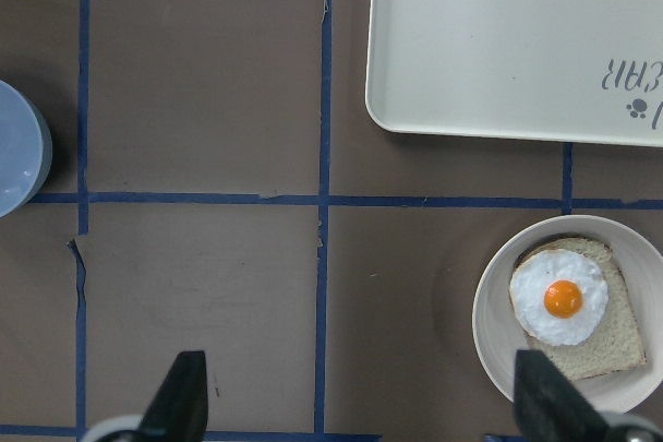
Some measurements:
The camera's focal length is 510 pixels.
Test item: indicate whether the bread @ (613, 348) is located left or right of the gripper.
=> Right
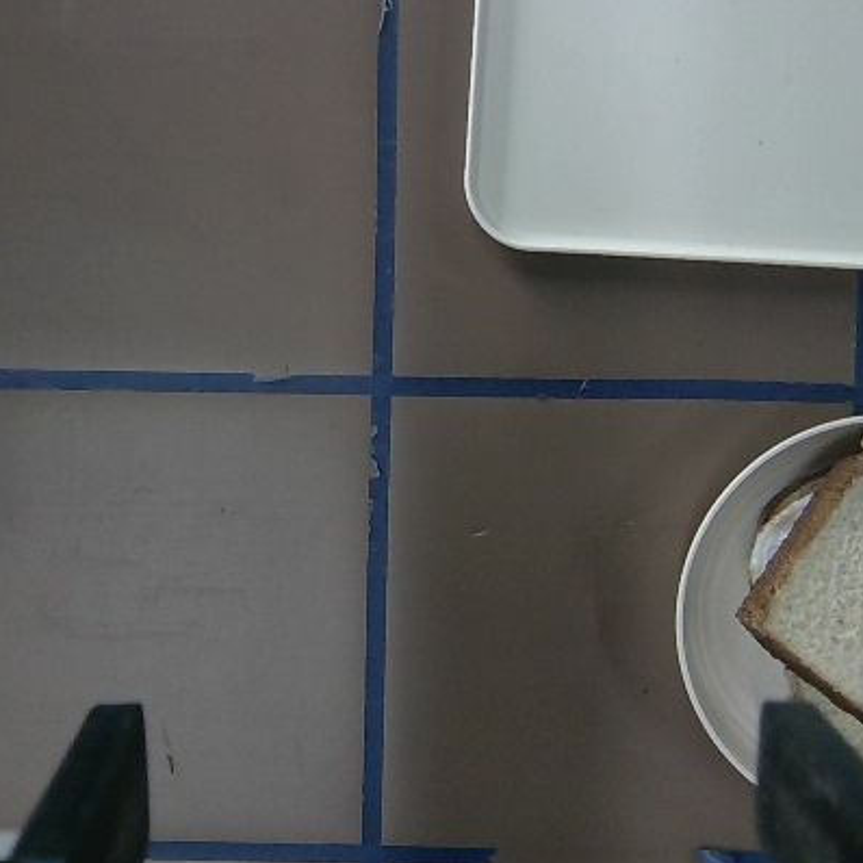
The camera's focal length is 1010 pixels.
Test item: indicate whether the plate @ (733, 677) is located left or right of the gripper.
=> Right
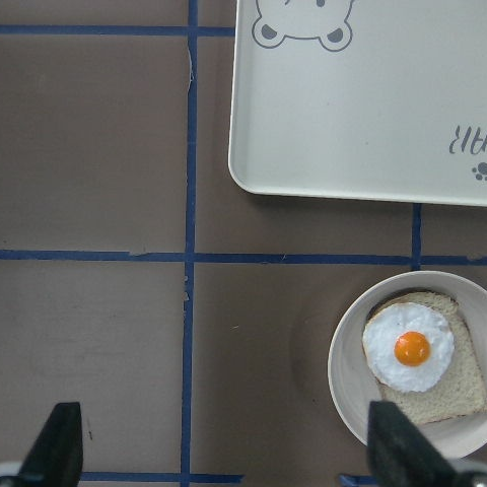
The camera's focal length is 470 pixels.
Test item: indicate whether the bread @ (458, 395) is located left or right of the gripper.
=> Right
